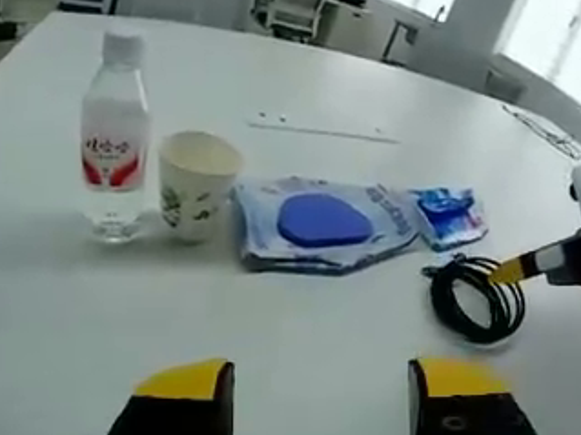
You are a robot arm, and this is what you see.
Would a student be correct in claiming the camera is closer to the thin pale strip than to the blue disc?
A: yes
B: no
B
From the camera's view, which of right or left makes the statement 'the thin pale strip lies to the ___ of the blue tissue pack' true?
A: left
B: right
A
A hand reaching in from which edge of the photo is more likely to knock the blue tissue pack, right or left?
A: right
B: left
A
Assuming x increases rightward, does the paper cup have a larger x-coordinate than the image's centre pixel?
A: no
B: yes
A
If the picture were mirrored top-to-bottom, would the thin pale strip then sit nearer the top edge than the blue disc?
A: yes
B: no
B
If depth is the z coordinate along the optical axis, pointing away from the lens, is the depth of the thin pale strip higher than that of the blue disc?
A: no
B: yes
B
